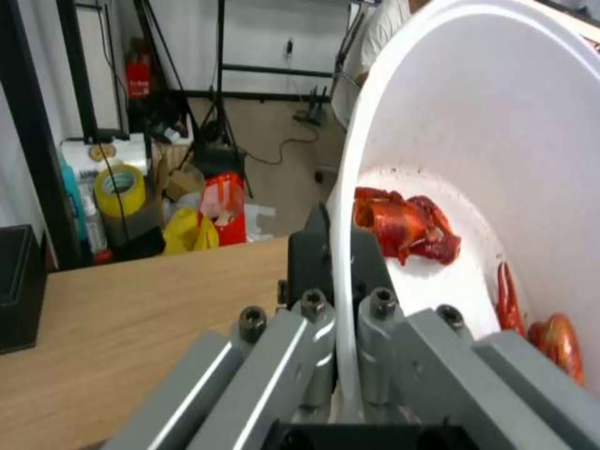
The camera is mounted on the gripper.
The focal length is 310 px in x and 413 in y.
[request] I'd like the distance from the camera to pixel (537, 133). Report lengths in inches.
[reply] Pixel (537, 133) sits 8.0 in from the camera.
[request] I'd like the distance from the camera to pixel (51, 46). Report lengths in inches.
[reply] Pixel (51, 46) sits 39.4 in from the camera.
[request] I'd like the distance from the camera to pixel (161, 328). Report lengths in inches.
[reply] Pixel (161, 328) sits 22.0 in from the camera.
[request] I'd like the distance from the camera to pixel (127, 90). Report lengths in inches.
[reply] Pixel (127, 90) sits 88.6 in from the camera.
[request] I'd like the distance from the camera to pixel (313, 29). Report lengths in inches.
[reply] Pixel (313, 29) sits 111.3 in from the camera.
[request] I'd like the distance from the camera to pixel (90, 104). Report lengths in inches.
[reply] Pixel (90, 104) sits 44.2 in from the camera.
